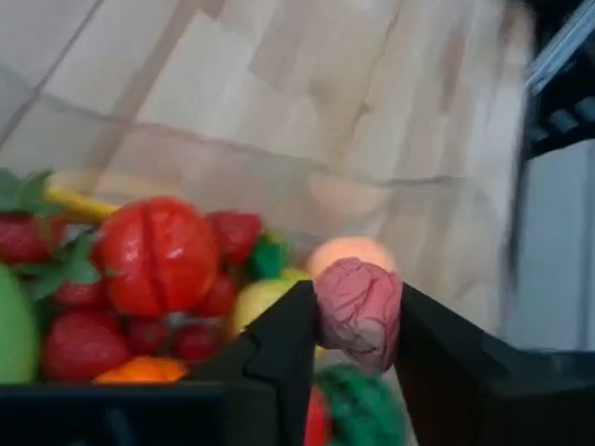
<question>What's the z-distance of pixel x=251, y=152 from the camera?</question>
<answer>It's about 26.6 centimeters away.</answer>
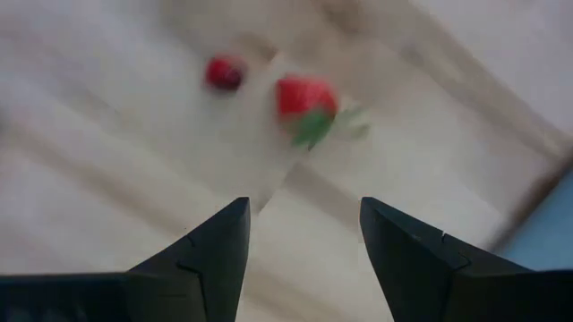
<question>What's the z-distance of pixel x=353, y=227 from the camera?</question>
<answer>It's about 18.7 centimeters away.</answer>
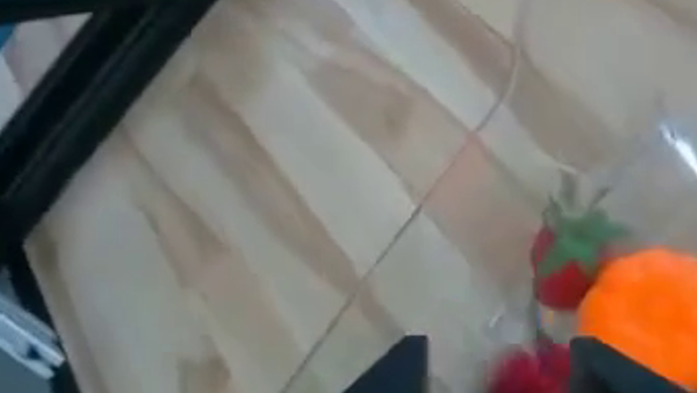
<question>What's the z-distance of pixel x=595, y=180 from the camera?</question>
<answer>It's about 27.8 centimeters away.</answer>
